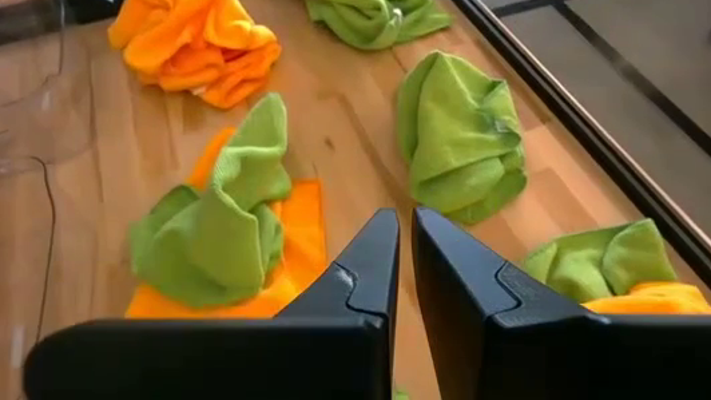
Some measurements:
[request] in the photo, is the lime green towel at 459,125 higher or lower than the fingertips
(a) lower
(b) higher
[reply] b
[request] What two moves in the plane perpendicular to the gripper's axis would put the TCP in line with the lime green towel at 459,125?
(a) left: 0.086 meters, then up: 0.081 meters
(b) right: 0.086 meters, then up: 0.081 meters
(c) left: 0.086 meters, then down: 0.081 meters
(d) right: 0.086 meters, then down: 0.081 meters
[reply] d
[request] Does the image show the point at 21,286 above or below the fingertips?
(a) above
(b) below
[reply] b
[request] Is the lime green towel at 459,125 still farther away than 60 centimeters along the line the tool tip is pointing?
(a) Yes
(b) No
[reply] b
